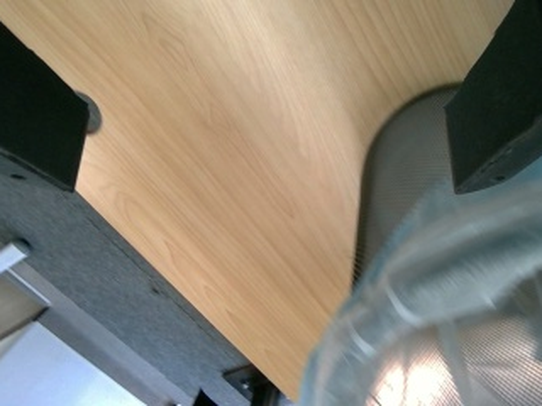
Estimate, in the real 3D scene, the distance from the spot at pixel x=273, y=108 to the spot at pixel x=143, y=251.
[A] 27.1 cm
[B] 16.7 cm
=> [A] 27.1 cm
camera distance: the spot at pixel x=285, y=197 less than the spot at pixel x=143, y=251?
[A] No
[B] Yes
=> [B] Yes
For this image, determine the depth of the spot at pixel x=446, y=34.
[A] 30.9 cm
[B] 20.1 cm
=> [A] 30.9 cm
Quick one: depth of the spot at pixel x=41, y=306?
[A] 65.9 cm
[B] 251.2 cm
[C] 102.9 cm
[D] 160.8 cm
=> [D] 160.8 cm
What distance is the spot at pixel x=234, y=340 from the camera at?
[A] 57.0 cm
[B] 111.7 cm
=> [A] 57.0 cm
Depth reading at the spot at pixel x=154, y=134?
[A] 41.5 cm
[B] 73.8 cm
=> [A] 41.5 cm
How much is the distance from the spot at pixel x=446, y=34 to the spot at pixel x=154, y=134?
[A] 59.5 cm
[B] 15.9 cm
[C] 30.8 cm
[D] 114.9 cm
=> [C] 30.8 cm
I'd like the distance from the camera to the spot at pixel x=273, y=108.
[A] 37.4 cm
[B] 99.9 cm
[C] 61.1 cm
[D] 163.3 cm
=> [A] 37.4 cm
